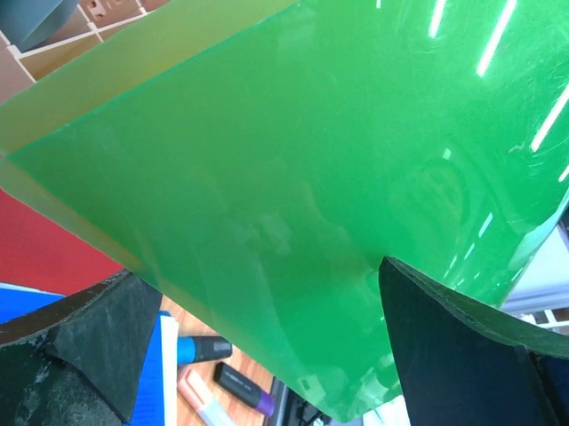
Pick the farther one: the spot at pixel (100, 278) or the spot at pixel (16, 343). Answer: The spot at pixel (100, 278)
Pick the farther one: the spot at pixel (100, 295) or the spot at pixel (14, 258). Answer: The spot at pixel (14, 258)
Pick the farther one: the spot at pixel (295, 351) or the spot at pixel (144, 384). Answer: The spot at pixel (144, 384)
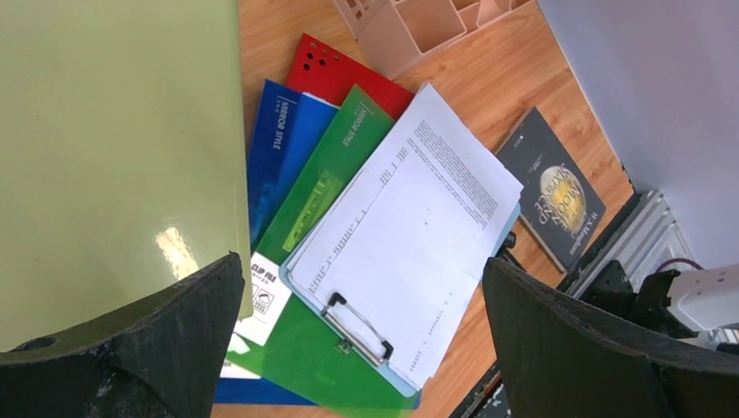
Pick the farther one: the spot at pixel (183, 313) or the spot at pixel (708, 274). Answer: The spot at pixel (708, 274)
Pick the farther one: the spot at pixel (701, 0) or the spot at pixel (3, 174). Answer: The spot at pixel (701, 0)
Pick the farther one: the spot at pixel (131, 288) or the spot at pixel (514, 135). Answer: The spot at pixel (514, 135)
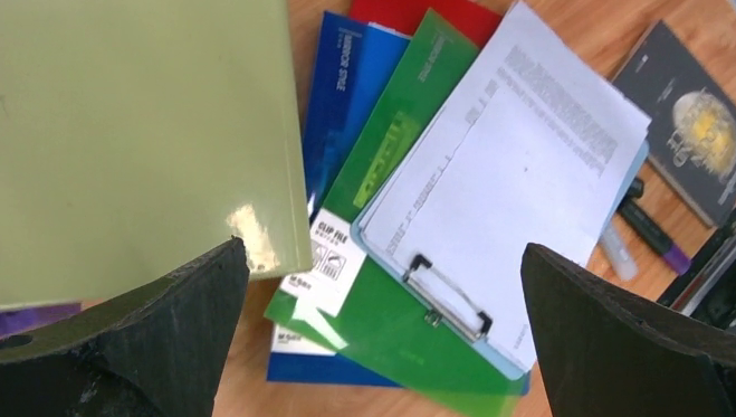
Pick the farther one: the spot at pixel (528, 380) or the spot at pixel (720, 392). Answer: The spot at pixel (528, 380)
Pick the farther one: the spot at pixel (327, 200) or the spot at pixel (669, 84). Answer: The spot at pixel (669, 84)
Pick the farther one: the spot at pixel (503, 157) or the spot at pixel (12, 133). Answer: The spot at pixel (503, 157)
